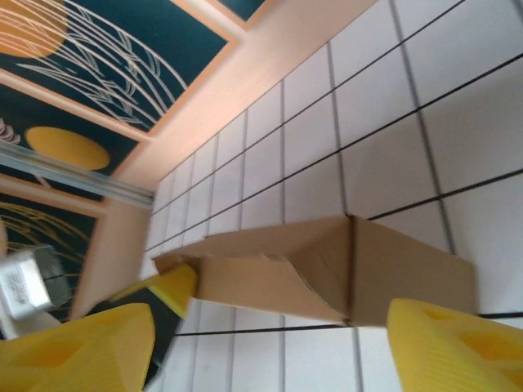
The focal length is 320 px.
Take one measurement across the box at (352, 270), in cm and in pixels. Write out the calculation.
Physical span ≈ 23.9 cm
Edges: (158, 270), (474, 270)
Span in pixels = 474 − 158 = 316 px
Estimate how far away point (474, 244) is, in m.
0.250
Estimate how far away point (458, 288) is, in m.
0.220
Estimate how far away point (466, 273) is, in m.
0.234
